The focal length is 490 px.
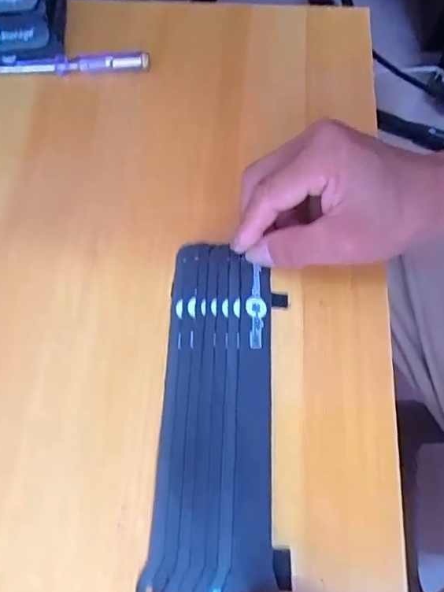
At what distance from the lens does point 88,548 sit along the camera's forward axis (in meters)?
0.25

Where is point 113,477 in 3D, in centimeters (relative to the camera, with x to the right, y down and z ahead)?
(-5.8, 9.7, 26.6)

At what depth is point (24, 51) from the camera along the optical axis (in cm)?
35.7

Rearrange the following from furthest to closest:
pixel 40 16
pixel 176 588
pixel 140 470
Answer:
pixel 40 16 > pixel 140 470 > pixel 176 588

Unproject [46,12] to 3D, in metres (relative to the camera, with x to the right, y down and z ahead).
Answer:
(-0.124, -0.199, 0.333)

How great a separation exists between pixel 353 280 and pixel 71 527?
207 millimetres

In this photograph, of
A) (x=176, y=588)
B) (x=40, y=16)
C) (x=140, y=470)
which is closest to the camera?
(x=176, y=588)

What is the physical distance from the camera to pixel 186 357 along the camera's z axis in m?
0.29

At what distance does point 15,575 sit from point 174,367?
12.8 centimetres

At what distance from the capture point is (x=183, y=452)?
0.893 ft

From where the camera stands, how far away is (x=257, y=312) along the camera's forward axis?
0.957ft

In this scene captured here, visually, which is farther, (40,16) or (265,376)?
(40,16)

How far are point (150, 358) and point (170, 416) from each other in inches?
1.40

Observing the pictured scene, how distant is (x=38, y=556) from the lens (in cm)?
25.1

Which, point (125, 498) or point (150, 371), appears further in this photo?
point (150, 371)

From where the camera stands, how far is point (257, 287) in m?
0.30

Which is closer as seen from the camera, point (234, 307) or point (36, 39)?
point (234, 307)

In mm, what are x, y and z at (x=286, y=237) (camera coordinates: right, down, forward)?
(37, -34, 284)

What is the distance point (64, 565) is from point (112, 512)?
3.3 centimetres

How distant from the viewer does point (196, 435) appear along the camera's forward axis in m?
0.28

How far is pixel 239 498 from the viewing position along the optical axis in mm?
262

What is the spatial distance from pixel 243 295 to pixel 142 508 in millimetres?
128

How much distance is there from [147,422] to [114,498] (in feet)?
0.14
